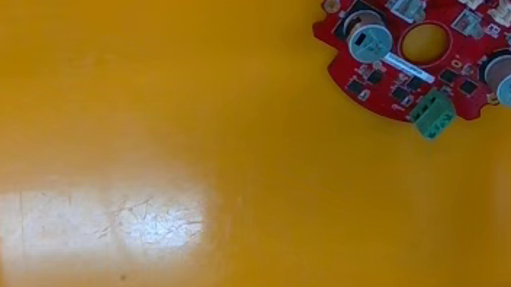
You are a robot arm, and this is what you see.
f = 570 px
breadth of the small green connector: 1.7 centimetres.
the small green connector distance from viewpoint: 24.0 centimetres.
